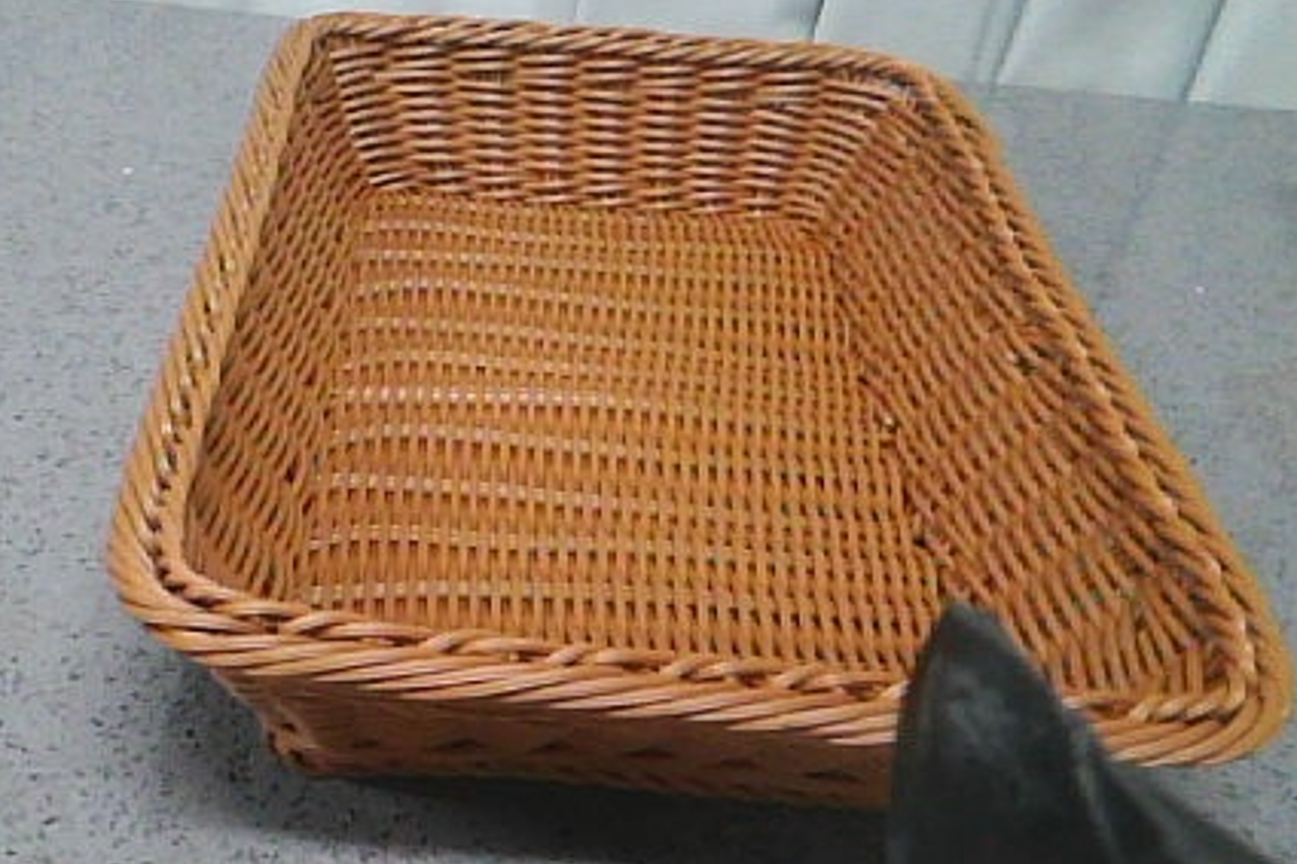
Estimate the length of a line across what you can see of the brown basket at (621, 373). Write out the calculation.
Real size ≈ 24.0 cm
Opposite edges: (160, 381), (1166, 442)
Size in pixels = √((1166 − 160)² + (442 − 381)²) = 1008 px
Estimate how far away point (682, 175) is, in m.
0.558
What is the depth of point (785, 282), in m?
0.522
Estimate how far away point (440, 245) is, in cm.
52.7
